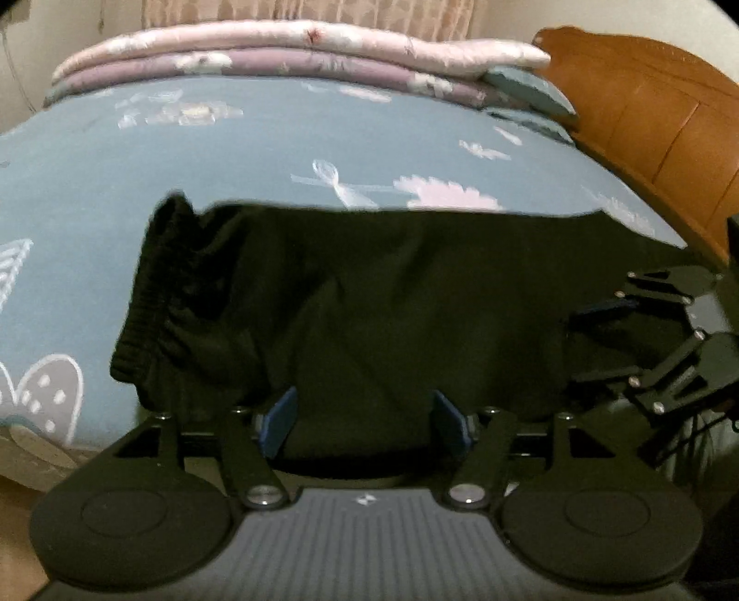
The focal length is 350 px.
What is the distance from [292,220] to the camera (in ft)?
0.73

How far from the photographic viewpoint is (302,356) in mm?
183

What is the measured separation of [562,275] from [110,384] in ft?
1.24

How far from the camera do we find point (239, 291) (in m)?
0.19

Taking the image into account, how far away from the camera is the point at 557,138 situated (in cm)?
105.9

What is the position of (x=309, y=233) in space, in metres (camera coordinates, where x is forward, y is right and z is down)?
(0.230, -0.038, -0.054)

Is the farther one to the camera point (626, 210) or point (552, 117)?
point (552, 117)

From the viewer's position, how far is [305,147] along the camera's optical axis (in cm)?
40.8

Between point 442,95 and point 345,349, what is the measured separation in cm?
114.4

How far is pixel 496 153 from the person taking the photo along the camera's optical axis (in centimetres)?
60.5

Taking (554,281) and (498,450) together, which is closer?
(498,450)

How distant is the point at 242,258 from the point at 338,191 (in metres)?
0.17

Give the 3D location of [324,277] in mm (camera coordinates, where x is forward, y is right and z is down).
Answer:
(225, -27, -23)

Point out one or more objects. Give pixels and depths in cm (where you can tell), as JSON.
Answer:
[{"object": "bed", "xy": [231, 152], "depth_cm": 36.5}, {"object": "wooden headboard", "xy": [646, 120]}]

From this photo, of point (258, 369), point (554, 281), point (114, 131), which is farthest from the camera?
point (114, 131)

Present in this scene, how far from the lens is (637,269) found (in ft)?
1.22

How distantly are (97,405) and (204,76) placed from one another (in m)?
1.05

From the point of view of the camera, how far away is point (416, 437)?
163mm
